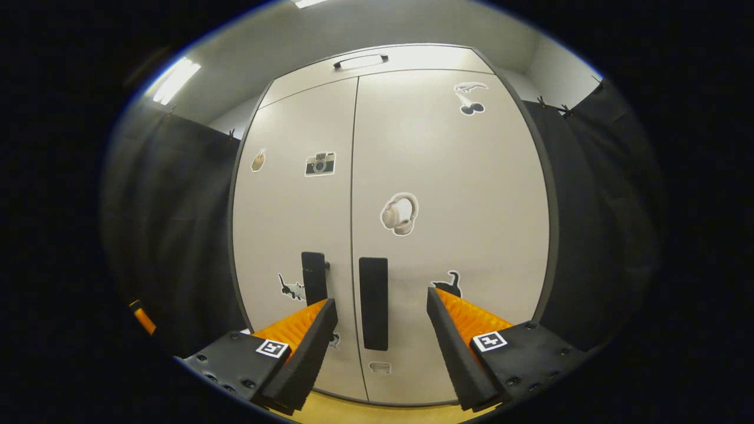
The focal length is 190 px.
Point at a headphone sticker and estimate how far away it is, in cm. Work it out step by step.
Pixel: (399, 222)
Edges: (384, 205), (415, 220)
Apparent size = √((415 - 384)² + (220 - 205)²) = 34 px
Physical size ≈ 4.0 cm
Depth = focal length × physical size / apparent size = 190 × 4.0 / 34 = 22.4 cm
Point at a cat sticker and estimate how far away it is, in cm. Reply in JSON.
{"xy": [291, 290], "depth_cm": 23.9}
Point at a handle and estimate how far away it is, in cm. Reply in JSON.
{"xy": [373, 265], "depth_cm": 20.3}
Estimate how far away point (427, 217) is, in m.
0.203
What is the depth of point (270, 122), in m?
0.284
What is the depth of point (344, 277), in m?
0.218
